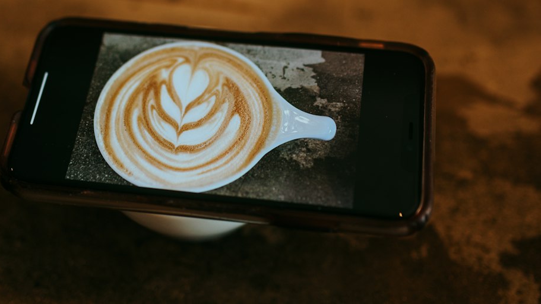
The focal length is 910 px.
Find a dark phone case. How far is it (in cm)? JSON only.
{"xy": [225, 206], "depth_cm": 32.2}
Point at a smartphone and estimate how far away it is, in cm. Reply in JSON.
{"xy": [225, 126], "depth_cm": 33.9}
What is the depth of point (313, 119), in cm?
33.9
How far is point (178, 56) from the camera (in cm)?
35.7
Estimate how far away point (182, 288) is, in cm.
37.9
